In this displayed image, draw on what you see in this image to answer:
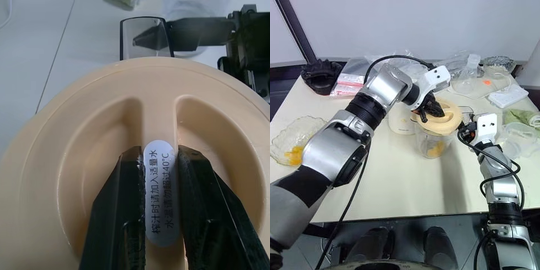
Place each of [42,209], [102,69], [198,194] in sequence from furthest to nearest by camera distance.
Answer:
[102,69]
[42,209]
[198,194]

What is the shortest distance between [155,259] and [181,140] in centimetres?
5.7

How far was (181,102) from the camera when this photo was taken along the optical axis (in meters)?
0.110

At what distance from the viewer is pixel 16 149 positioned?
9.6 centimetres

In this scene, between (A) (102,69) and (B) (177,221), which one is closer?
(B) (177,221)

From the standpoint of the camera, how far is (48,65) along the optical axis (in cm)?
31.9

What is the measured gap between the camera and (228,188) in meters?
0.068

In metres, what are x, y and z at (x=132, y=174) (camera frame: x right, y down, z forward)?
(-0.001, 0.013, 0.072)

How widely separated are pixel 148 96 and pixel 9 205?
0.076 metres

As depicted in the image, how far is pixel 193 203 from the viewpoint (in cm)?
6.7

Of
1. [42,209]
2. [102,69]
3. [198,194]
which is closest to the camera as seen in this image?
[198,194]

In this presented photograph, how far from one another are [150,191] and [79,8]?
36.7 centimetres

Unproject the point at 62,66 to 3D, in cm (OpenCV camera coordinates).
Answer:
(-10.4, -9.8, 31.9)

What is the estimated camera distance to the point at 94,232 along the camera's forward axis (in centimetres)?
5.8

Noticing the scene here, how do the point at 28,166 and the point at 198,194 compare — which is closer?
the point at 198,194

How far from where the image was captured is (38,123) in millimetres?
102

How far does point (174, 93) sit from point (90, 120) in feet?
0.141

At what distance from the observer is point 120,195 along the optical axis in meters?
0.065

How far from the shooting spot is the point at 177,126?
4.64 inches

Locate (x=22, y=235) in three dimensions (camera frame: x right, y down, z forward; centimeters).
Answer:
(-4.3, 3.8, 8.4)

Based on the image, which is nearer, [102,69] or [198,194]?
[198,194]

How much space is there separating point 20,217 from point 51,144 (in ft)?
0.103
